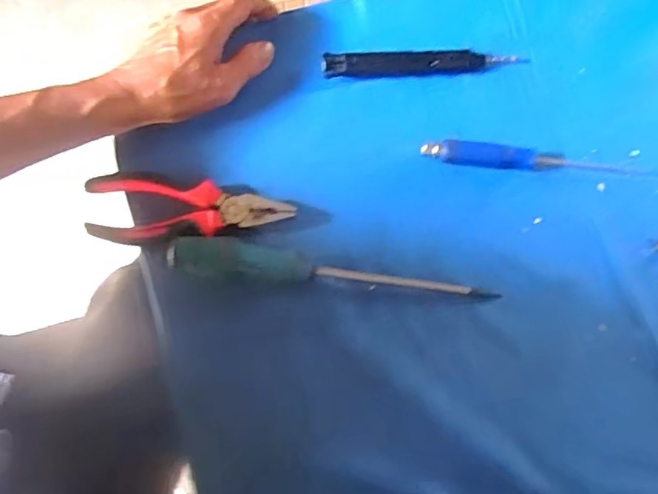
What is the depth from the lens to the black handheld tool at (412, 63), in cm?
48.1
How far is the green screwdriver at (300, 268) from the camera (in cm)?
42.5
